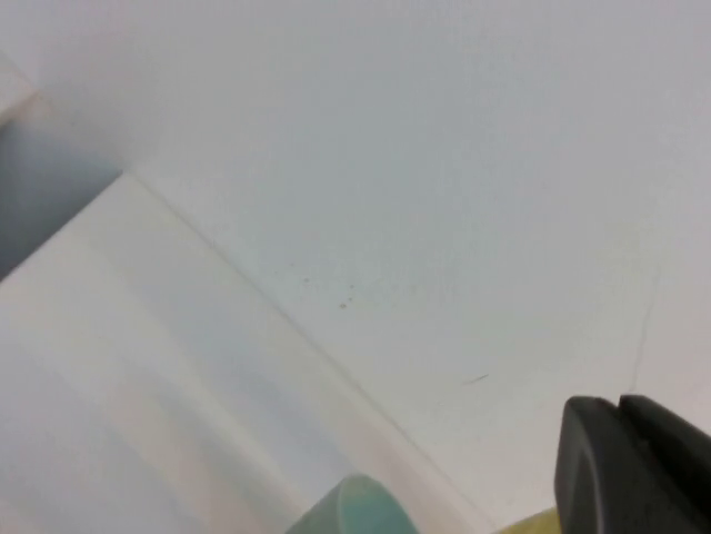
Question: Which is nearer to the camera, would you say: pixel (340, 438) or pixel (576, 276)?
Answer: pixel (340, 438)

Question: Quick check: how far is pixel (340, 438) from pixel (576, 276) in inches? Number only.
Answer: 11

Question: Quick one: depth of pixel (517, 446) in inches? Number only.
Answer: 28

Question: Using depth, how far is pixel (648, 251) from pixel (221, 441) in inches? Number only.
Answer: 17

